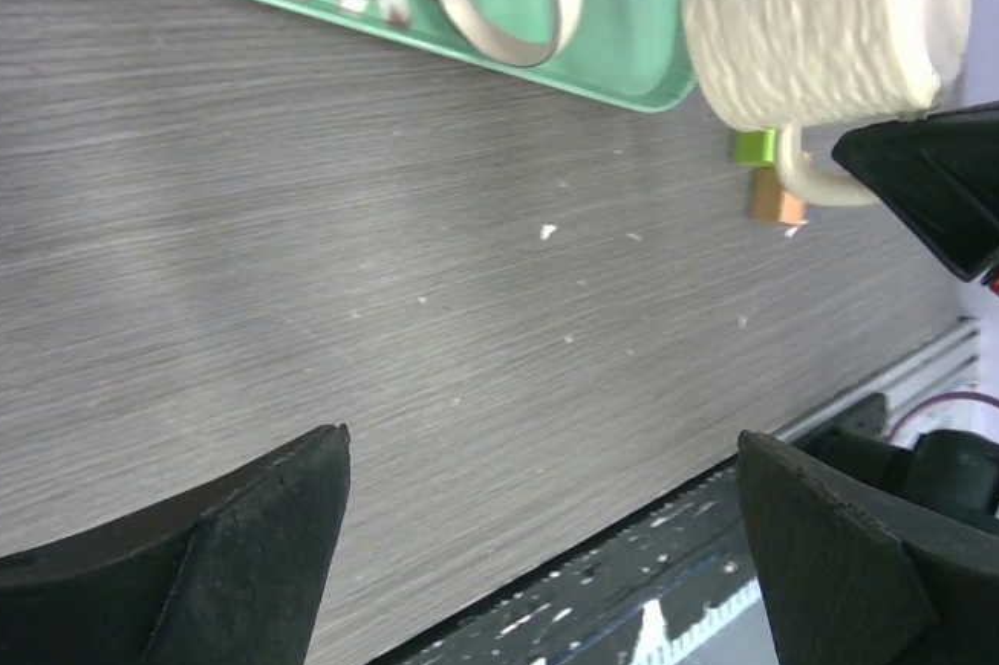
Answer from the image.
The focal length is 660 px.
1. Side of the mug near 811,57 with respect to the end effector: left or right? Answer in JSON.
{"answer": "right"}
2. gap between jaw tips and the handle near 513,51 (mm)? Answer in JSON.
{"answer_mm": 221}
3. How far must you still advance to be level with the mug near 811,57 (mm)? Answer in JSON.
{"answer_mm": 163}
